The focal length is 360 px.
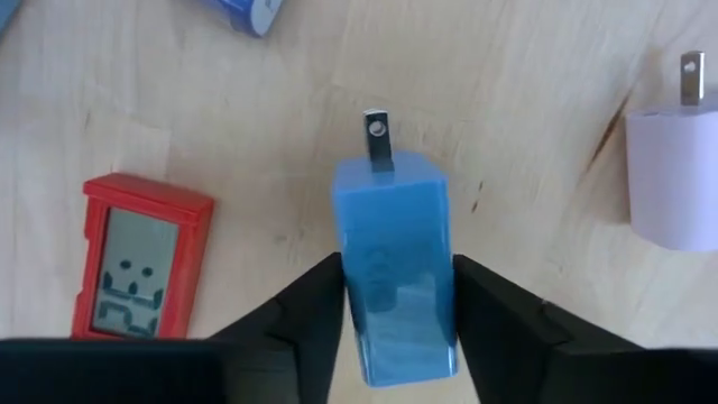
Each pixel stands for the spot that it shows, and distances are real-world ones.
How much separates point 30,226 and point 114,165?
38 millimetres

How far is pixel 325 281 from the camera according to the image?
0.275ft

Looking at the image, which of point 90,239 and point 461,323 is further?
point 90,239

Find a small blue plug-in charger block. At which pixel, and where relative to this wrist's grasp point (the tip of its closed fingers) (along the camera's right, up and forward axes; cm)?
(395,269), offset (-0.2, 0.3, -2.0)

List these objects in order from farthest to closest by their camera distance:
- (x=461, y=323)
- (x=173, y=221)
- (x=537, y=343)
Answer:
(x=173, y=221)
(x=461, y=323)
(x=537, y=343)

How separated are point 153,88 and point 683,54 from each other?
171mm

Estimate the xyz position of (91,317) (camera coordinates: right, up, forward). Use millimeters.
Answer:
(-91, -37, 121)

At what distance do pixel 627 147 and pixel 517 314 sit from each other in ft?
0.301

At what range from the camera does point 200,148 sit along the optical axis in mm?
122

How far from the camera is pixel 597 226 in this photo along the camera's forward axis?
138 mm

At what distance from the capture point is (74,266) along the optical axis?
0.131 metres

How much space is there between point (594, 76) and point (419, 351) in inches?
4.27

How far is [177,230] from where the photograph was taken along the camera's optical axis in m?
0.115

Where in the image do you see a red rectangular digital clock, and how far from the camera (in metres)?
[140, 260], 0.118 metres

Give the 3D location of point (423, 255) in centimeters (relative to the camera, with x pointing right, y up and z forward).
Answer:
(1.5, -1.2, 8.9)

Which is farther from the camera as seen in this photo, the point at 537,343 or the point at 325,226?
the point at 325,226

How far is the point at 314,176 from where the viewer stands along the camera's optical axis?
0.127m

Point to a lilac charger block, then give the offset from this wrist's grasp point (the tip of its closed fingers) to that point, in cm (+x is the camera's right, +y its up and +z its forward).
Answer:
(671, 168), offset (8.3, 3.0, -0.1)

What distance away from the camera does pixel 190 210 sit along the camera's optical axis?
4.50 inches

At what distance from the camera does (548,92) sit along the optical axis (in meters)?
0.124
